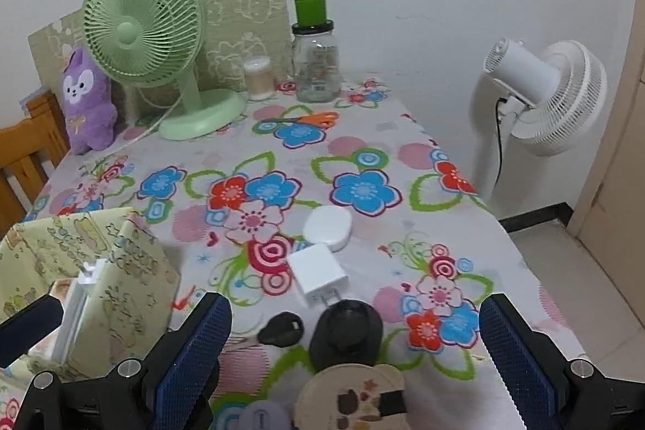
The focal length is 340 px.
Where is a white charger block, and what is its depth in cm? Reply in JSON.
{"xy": [318, 273], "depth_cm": 27.5}
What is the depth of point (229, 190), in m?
0.404
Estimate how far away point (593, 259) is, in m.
1.138
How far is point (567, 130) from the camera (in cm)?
56.7
